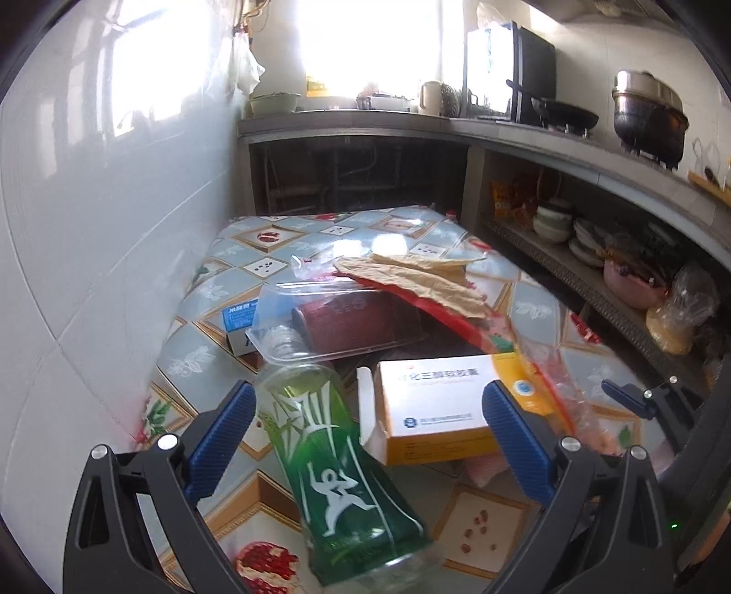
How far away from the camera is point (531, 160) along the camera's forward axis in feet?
2.369

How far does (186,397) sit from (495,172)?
1268 millimetres

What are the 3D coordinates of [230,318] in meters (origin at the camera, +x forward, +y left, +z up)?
(0.276, 0.144, -0.012)

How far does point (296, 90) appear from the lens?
1.229m

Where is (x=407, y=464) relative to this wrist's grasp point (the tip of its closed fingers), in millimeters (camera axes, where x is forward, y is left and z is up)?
(22, -26, -62)

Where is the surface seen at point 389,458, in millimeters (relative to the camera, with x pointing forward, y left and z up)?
(149, -14, -90)

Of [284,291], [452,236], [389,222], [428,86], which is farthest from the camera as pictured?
[428,86]

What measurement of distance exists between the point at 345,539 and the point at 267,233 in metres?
0.592

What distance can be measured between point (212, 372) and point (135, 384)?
95 millimetres

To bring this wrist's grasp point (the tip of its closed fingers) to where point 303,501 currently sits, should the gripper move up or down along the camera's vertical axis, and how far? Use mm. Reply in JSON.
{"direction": "down", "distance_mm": 69}

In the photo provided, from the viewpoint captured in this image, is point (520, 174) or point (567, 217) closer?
point (567, 217)

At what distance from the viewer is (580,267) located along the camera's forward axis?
0.731 metres

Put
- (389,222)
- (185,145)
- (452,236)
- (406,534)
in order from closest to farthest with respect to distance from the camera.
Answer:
(406,534)
(185,145)
(452,236)
(389,222)

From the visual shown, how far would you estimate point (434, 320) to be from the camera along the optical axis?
0.259 m

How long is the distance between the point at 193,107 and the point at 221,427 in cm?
63.1

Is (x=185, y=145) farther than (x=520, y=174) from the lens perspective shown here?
No

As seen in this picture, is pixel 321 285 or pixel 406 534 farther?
pixel 321 285

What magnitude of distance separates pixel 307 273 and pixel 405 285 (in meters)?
0.123

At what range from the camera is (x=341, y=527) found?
0.102 metres

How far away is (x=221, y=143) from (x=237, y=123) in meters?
0.328

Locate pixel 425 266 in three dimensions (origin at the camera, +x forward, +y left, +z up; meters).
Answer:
(0.319, -0.069, 0.047)

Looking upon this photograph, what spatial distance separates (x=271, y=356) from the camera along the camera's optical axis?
0.199 meters

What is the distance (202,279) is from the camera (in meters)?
0.399

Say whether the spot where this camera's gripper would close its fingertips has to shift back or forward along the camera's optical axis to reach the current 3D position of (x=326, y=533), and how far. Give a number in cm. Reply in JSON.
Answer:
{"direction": "back", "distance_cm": 2.8}

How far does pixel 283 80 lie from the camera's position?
1165 mm

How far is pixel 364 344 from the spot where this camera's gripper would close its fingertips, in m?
0.112

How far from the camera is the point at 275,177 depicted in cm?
142.7
